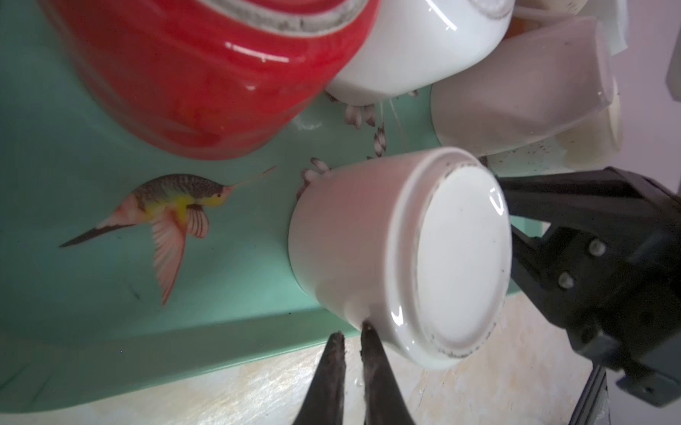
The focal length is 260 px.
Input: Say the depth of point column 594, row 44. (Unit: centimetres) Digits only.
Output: 14
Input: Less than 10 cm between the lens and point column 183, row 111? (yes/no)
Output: yes
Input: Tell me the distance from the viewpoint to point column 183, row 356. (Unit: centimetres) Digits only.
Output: 11
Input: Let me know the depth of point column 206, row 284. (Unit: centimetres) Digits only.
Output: 12
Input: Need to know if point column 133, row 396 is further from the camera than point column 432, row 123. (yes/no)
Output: no
